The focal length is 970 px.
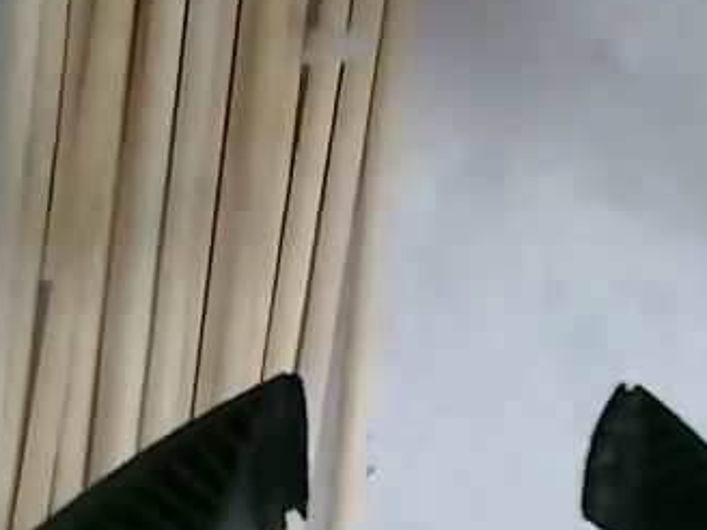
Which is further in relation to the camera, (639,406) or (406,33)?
(406,33)

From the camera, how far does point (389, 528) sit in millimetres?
189

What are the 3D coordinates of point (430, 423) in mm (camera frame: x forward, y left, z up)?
(187, -15, -30)

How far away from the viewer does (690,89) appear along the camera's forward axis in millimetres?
186

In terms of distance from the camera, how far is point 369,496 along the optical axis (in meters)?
0.187

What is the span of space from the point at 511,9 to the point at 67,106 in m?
0.081

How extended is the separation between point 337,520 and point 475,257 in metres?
0.056

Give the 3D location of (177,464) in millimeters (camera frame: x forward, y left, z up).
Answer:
(110, 20, -23)

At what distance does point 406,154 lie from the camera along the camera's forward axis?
0.178 metres

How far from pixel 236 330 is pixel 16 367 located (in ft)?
0.125

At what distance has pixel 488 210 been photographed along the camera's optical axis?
182 mm

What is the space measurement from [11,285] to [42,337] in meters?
0.011

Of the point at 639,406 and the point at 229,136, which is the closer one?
the point at 639,406

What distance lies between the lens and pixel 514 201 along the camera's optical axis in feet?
0.601

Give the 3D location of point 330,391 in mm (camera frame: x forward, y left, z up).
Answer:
(184, 4, -24)

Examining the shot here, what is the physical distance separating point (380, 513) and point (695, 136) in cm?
9.5

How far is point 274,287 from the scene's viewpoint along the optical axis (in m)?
0.178

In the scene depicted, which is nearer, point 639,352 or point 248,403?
point 248,403

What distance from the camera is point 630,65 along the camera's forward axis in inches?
7.22

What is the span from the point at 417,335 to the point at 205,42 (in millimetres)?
66

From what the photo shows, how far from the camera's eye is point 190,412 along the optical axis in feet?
0.581
